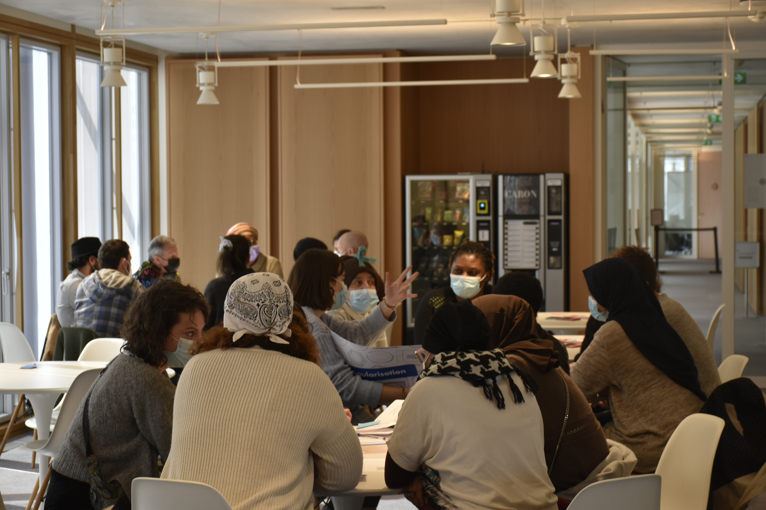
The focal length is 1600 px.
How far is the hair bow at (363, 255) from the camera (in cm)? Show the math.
Edge pixels: (359, 246), (374, 263)
Actual size ~ 9.4 cm
Size in pixels = sqrt((374 - 359)**2 + (263 - 246)**2) = 23 px
Distance from the camera = focal length * actual size / size in pixels = 1600 * 9.4 / 23 = 653.9 cm
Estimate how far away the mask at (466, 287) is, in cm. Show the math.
Edge pixels: (450, 277), (483, 277)
Actual size ~ 14.1 cm
Size in pixels = 483 - 450 = 33 px
Distance from the camera = focal length * actual size / size in pixels = 1600 * 14.1 / 33 = 683.6 cm
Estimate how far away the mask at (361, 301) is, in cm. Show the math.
Edge pixels: (347, 301), (379, 301)
Actual size ~ 13.1 cm
Size in pixels = 379 - 347 = 32 px
Distance from the camera = focal length * actual size / size in pixels = 1600 * 13.1 / 32 = 655.0 cm
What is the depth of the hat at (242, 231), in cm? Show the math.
Edge pixels: (228, 229), (258, 239)
Actual size ~ 19.5 cm
Size in pixels = sqrt((258 - 228)**2 + (239 - 229)**2) = 32 px
Distance from the camera = focal length * actual size / size in pixels = 1600 * 19.5 / 32 = 975.0 cm
